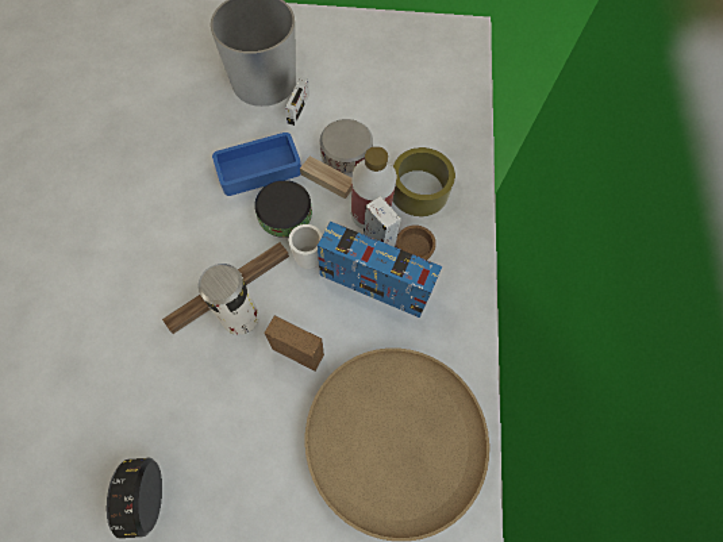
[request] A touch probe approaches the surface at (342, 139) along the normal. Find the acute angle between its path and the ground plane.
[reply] 90 deg
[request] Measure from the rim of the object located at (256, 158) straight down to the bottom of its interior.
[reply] 1 inch
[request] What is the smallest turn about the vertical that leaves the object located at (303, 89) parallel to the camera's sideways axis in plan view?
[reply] 72 deg
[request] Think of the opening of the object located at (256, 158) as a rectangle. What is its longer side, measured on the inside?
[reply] 5 inches
